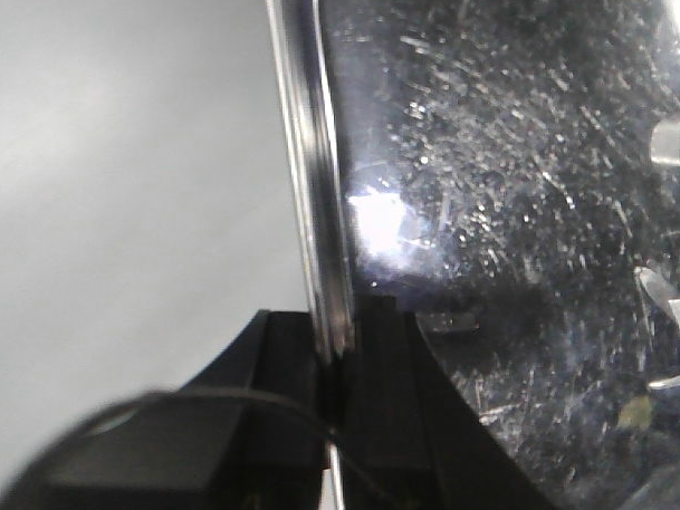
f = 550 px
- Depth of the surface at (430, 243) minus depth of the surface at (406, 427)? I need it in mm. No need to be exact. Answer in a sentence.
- The additional distance from the camera to the surface at (430, 243), beyond the surface at (406, 427), is 67 mm.
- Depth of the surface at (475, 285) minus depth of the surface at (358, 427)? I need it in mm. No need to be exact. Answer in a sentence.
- The additional distance from the camera to the surface at (475, 285), beyond the surface at (358, 427), is 68 mm.
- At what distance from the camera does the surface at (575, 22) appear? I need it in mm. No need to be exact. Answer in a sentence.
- The camera depth at the surface at (575, 22) is 142 mm.
